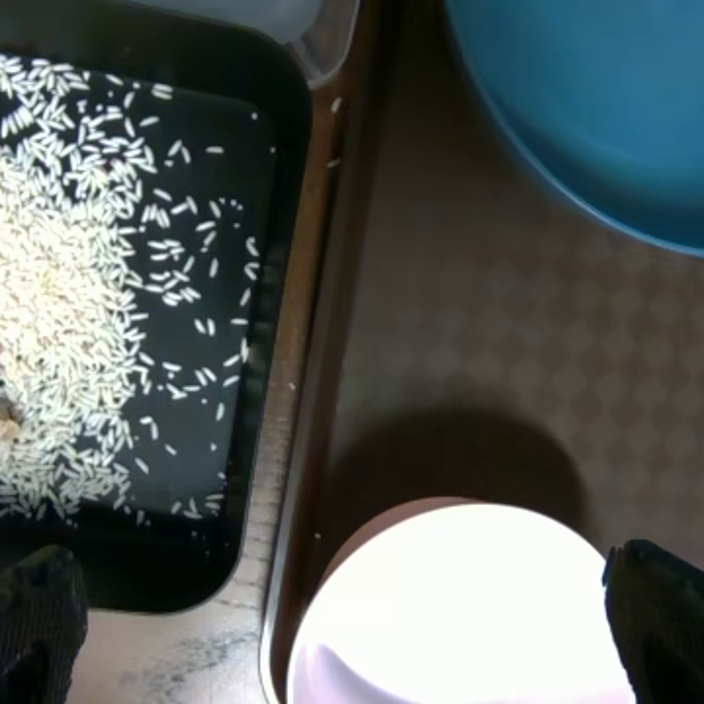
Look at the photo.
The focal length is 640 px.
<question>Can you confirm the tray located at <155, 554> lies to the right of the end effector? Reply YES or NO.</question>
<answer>NO</answer>
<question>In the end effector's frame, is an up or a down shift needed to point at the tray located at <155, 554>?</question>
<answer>down</answer>
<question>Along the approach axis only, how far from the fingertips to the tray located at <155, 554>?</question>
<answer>4.2 inches</answer>
